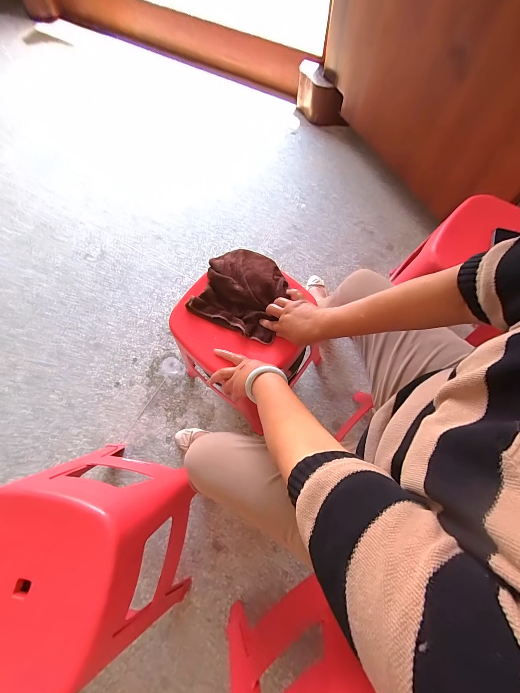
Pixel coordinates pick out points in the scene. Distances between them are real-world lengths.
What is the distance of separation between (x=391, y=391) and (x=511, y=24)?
30.42 inches

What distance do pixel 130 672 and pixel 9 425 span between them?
85.0cm

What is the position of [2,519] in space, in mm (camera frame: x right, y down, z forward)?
(-433, 290, 475)

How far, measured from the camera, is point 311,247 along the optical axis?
4.015ft

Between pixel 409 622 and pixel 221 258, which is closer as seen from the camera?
pixel 409 622

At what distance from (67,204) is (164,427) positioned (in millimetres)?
1181

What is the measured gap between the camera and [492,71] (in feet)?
2.252

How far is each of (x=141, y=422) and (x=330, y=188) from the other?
1293 mm

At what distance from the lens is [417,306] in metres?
0.399

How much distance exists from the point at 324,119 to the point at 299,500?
69.04 inches

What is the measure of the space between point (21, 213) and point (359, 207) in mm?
1580

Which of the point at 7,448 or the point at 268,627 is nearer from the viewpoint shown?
the point at 268,627

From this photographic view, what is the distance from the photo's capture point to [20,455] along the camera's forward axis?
97.5cm

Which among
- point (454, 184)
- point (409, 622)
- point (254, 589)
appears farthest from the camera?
point (454, 184)

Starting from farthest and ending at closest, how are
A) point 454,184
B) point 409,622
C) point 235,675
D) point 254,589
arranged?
point 454,184 → point 254,589 → point 235,675 → point 409,622

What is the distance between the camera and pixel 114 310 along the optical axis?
1.160 meters

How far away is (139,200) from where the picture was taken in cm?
132.8

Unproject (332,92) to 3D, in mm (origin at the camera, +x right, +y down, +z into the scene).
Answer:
(344, -1204, 1338)

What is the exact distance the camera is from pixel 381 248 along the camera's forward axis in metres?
1.206

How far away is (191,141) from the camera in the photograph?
1458 millimetres

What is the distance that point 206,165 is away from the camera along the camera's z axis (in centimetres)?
140.9

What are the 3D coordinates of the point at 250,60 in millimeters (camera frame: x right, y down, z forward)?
(-55, -1647, 1629)

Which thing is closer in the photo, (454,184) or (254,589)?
(254,589)
